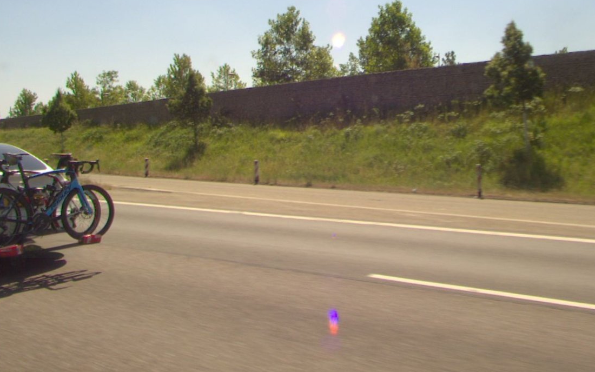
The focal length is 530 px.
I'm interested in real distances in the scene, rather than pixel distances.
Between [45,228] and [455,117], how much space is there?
22804 mm

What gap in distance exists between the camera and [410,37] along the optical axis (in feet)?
125

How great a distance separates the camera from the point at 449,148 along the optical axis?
23629mm

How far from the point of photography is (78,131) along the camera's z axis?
54.5 metres

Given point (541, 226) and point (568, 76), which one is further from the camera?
point (568, 76)

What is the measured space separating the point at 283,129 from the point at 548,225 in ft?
78.7

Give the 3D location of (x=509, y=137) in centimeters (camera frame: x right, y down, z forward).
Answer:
(905, -197, 2202)

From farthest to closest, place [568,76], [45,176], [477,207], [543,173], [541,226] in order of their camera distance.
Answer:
1. [568,76]
2. [543,173]
3. [477,207]
4. [541,226]
5. [45,176]

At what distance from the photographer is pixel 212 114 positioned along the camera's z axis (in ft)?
133

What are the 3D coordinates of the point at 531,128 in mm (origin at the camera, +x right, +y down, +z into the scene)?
(9990, -2348, 21988)

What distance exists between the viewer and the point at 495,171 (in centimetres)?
2095

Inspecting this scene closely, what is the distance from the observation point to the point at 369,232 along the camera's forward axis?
32.1 ft

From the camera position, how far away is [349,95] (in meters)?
31.3

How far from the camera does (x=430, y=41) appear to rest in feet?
133

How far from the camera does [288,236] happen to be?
935 centimetres

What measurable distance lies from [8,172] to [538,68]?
23.9m

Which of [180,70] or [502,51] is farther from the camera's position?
[180,70]

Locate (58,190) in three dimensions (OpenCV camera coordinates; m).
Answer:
(-2.69, 0.03, 6.21)

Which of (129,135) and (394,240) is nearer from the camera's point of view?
(394,240)

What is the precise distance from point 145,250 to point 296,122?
25.4 m

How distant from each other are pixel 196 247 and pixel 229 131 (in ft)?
95.4

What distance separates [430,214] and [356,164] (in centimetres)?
1380

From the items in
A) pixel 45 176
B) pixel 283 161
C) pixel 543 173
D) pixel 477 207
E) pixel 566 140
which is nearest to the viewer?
pixel 45 176
